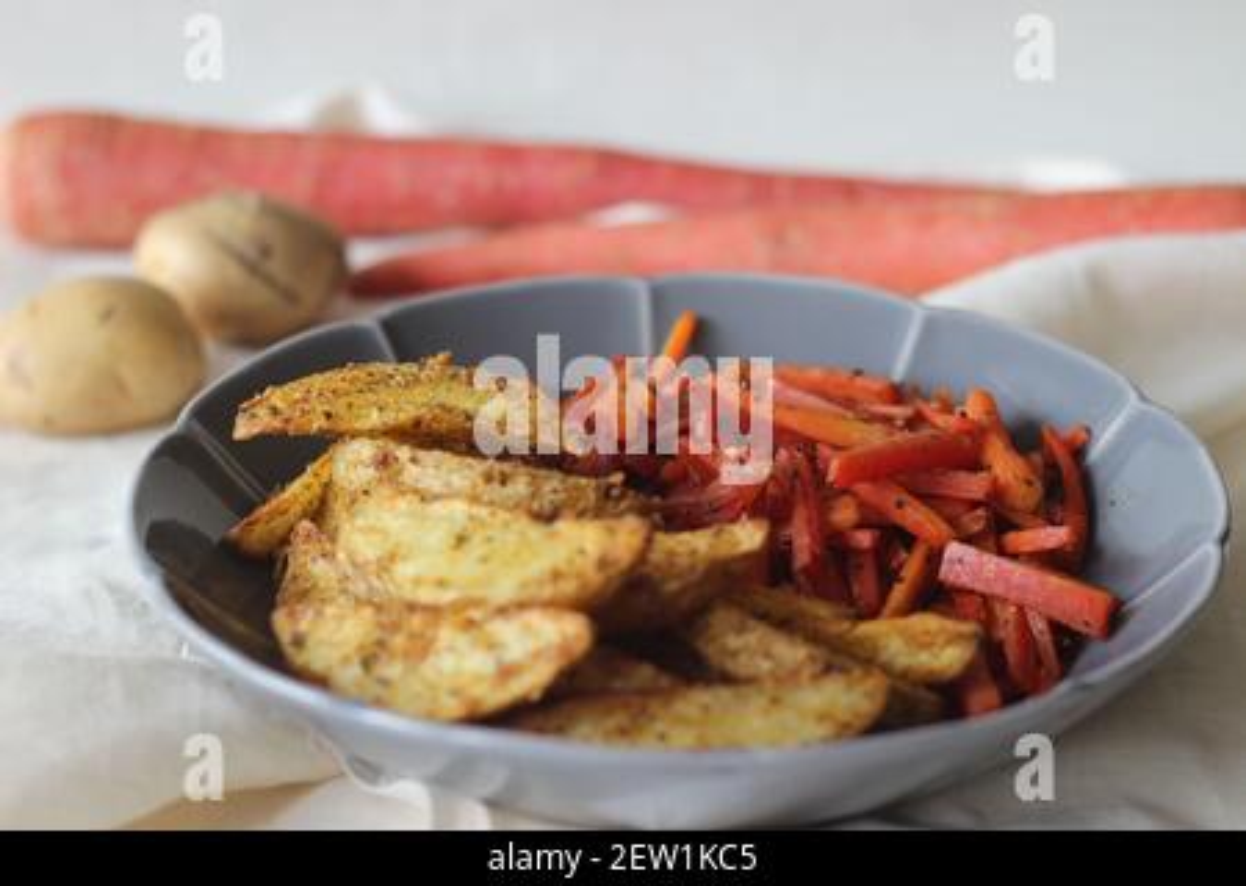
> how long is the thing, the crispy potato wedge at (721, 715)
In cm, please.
About 6.2 centimeters, I think.
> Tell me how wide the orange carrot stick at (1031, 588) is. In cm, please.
Probably around 0.7 centimeters.
